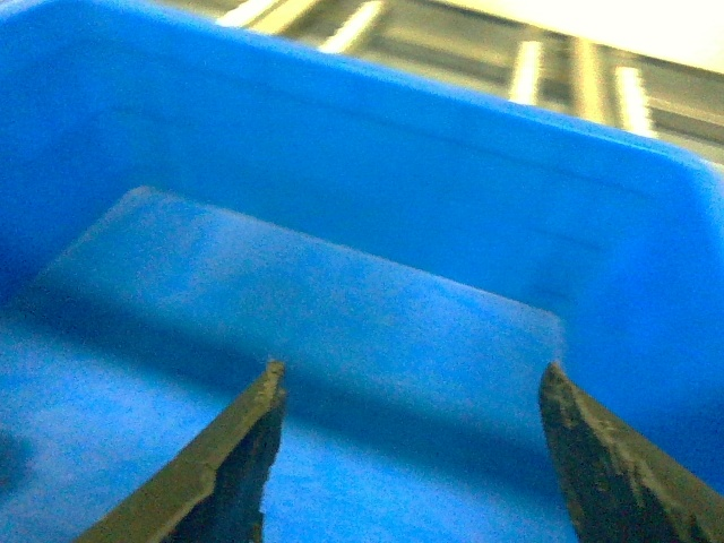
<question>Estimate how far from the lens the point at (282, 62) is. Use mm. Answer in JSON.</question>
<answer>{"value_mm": 272}</answer>
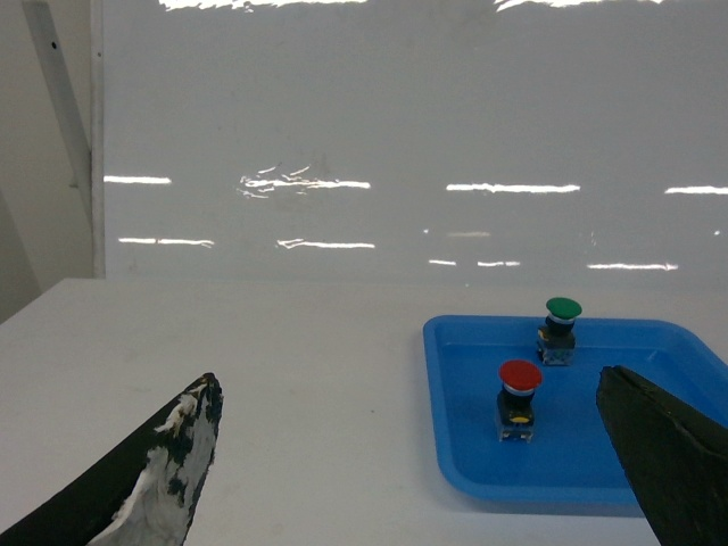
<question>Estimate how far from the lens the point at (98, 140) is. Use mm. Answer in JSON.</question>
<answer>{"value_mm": 721}</answer>
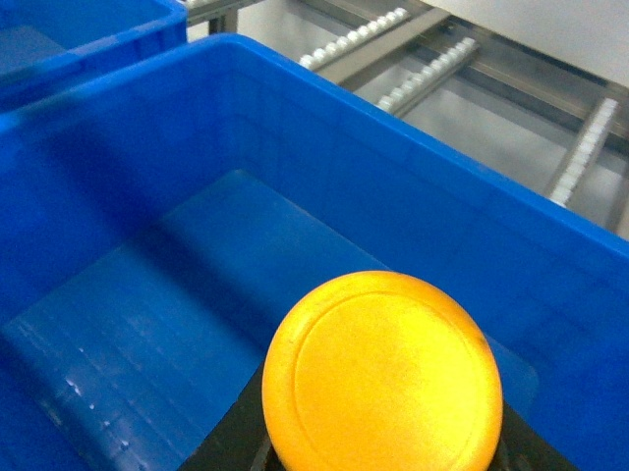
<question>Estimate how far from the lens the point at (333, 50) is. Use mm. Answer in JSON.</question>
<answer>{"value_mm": 732}</answer>
